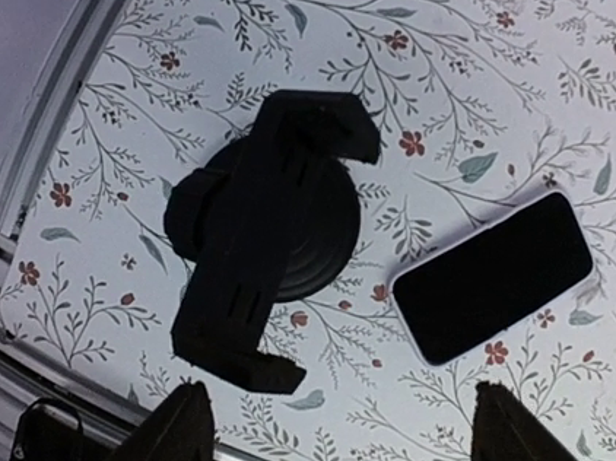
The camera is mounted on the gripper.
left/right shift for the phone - 8.6 cm to the right
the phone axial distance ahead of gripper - 18.8 cm
